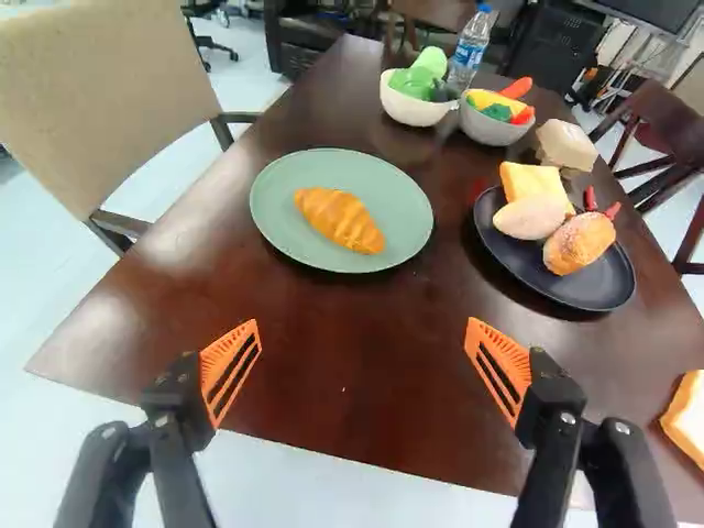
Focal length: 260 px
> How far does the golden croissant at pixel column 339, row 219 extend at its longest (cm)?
Around 13.6 centimeters, longest side.
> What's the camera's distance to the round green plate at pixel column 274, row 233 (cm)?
It's roughly 32.5 centimeters from the lens.
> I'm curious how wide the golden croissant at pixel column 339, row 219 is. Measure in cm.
6.7 centimeters wide.
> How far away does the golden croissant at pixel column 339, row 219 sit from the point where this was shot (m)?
Approximately 0.322 meters.
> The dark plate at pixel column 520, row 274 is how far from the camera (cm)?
About 36.6 centimeters.
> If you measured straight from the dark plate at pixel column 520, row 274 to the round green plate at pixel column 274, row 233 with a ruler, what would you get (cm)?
Best guess: 33.7 centimeters.
